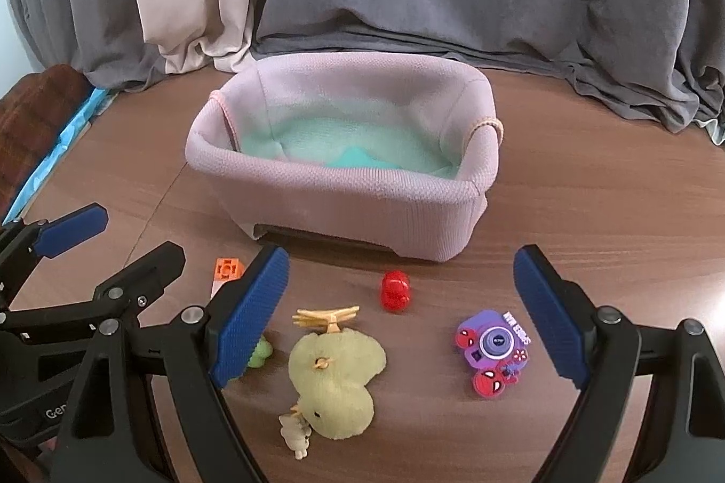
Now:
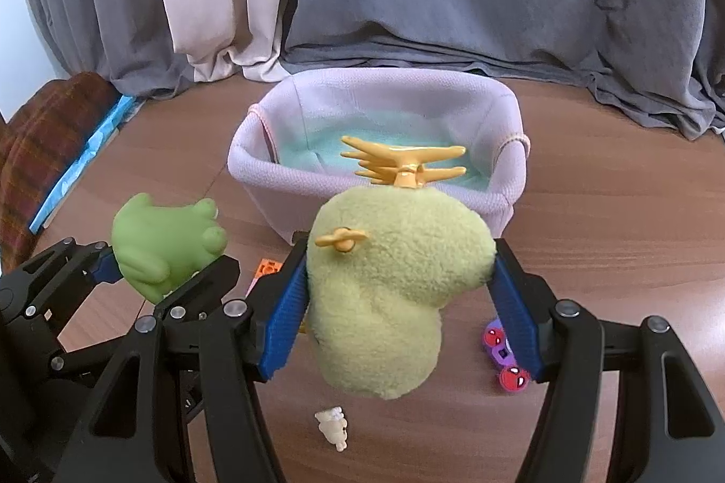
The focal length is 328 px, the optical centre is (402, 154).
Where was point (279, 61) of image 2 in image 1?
[250, 51]
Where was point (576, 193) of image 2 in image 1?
[555, 186]
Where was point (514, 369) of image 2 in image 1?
[489, 372]
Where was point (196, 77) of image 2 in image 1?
[167, 68]
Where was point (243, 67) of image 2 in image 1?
[214, 58]
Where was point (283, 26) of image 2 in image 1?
[254, 17]
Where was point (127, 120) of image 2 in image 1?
[99, 113]
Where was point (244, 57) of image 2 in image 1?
[215, 48]
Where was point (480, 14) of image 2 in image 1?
[455, 4]
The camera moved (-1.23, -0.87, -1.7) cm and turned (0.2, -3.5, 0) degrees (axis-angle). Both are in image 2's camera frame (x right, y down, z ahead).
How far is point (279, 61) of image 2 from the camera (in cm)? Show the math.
Match in image 1: (250, 51)
Lens distortion: too large to triangulate
Estimated depth ≈ 56.1 cm
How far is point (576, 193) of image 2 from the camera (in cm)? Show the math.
Match in image 1: (555, 186)
Lens distortion: too large to triangulate
Estimated depth ≈ 32.9 cm
